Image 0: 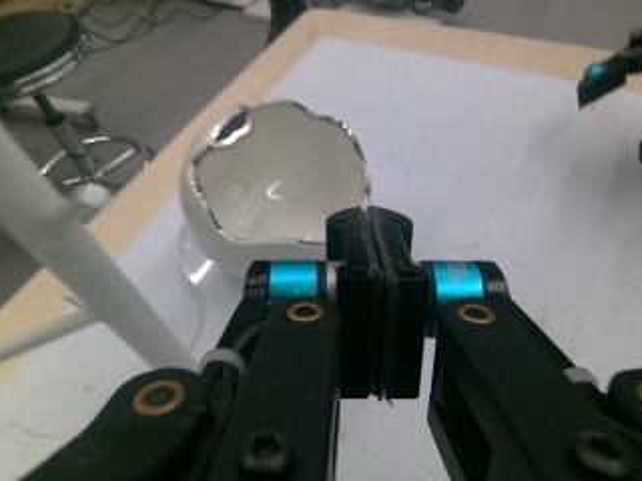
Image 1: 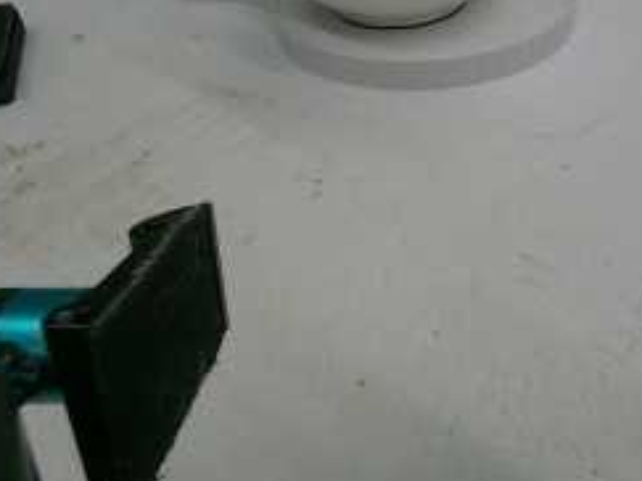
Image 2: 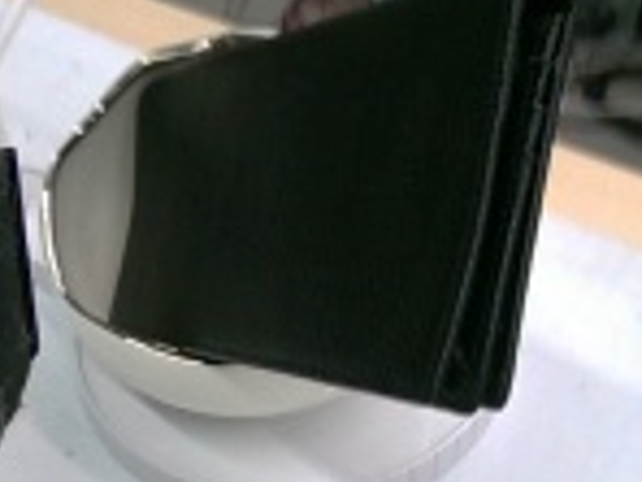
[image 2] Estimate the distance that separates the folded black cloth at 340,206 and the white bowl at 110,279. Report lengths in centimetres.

They're about 12.2 cm apart.

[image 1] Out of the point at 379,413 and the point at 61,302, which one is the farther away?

The point at 379,413 is the farther one.

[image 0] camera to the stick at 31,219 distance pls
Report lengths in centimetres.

Approximately 13.9 cm.

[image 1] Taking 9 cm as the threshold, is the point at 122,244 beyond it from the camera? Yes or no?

yes

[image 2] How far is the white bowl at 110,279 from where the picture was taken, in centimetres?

31.7 cm or so.

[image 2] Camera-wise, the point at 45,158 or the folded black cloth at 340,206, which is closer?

The folded black cloth at 340,206.

